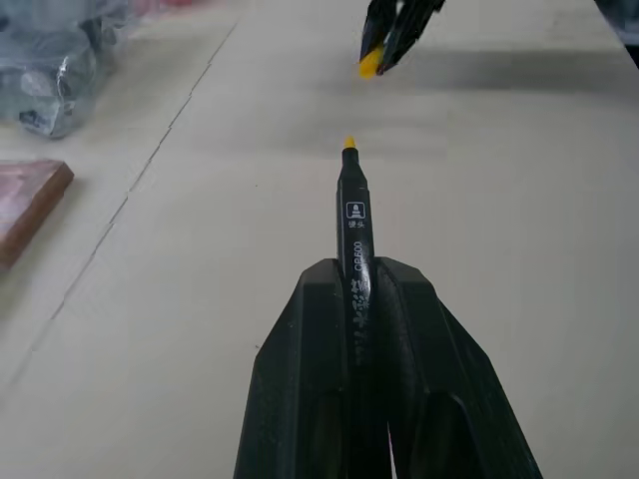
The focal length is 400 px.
delta depth point (x=101, y=113) vs the marker at (x=354, y=214)?
Answer: 0.257 m
Judging by depth only, is point (x=87, y=44) nearer to the viewer than the cap at (x=369, y=67)?
Answer: no
Find the distance between the cap at (x=369, y=67) and the marker at (x=354, y=214).
Answer: 0.221 m
Which is nearer to the camera, would you say: point (x=414, y=166) or point (x=183, y=149)?
Answer: point (x=414, y=166)
camera to point (x=470, y=109) distance pls
Answer: 0.307 m
